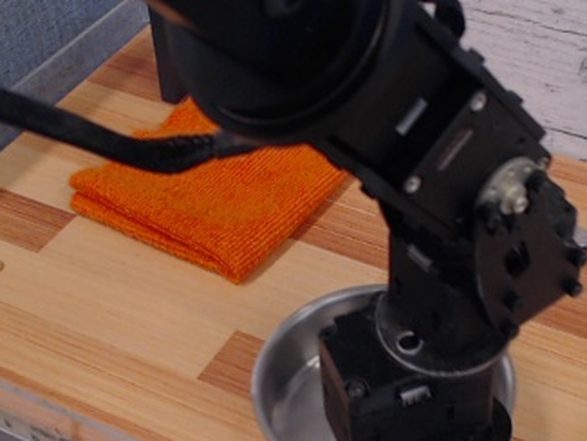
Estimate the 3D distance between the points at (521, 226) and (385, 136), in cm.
5.4
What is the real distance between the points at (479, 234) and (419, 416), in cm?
8.6
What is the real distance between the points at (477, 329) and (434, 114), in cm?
8.7
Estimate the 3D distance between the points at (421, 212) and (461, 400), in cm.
10.0
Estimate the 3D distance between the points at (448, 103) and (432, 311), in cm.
8.0
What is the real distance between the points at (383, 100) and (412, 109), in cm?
1.0
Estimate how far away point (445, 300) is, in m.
0.29
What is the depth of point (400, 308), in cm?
31.1
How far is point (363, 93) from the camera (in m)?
0.19
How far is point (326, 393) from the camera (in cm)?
33.4
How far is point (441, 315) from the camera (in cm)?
29.2
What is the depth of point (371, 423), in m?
0.31
